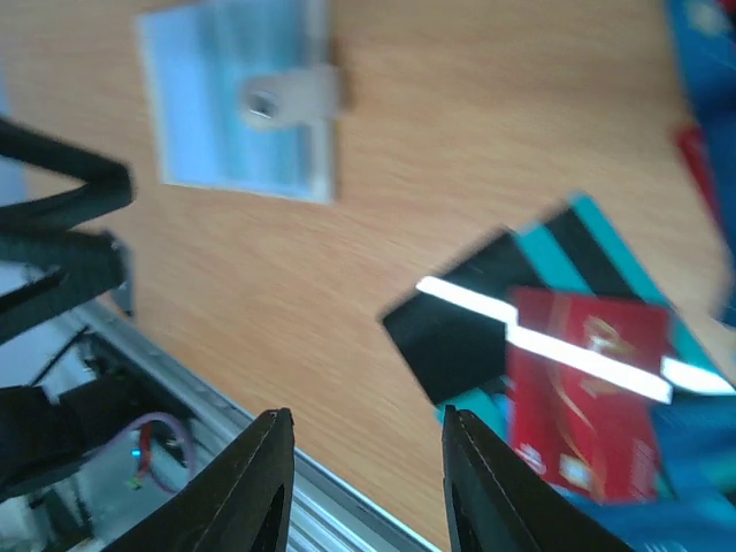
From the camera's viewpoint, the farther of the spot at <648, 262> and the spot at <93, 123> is the spot at <93, 123>.
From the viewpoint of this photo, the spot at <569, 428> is 0.178 metres away.
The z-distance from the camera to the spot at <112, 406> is 0.431 metres.
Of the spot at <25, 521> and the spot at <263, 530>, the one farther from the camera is the spot at <25, 521>.
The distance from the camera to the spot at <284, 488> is 0.091 metres.
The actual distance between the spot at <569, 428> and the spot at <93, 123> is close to 0.415 metres.
